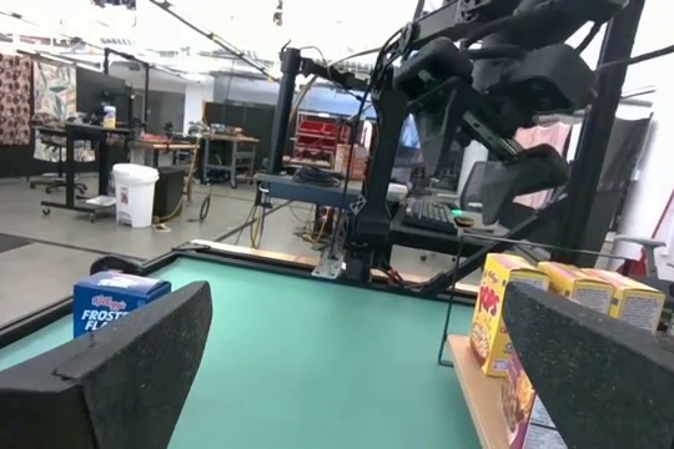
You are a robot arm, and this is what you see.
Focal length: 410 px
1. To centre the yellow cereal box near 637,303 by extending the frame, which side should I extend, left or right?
right
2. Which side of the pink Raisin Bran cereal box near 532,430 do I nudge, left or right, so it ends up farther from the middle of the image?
left
